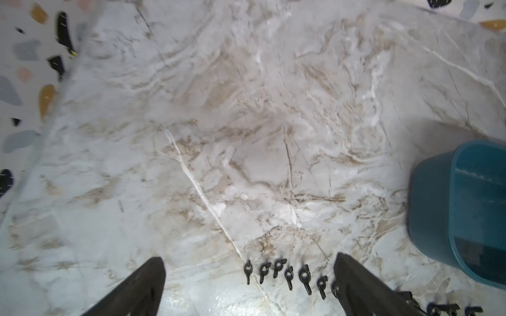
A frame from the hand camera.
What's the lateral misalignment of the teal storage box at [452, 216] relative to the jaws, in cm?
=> right 23.9
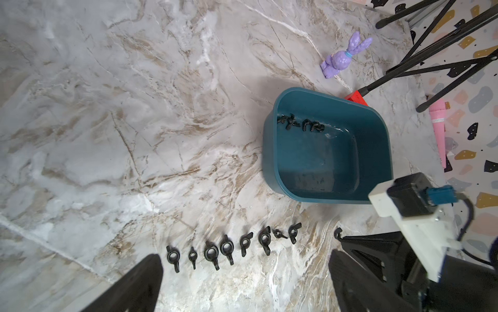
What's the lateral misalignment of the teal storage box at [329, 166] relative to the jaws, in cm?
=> right 16.6
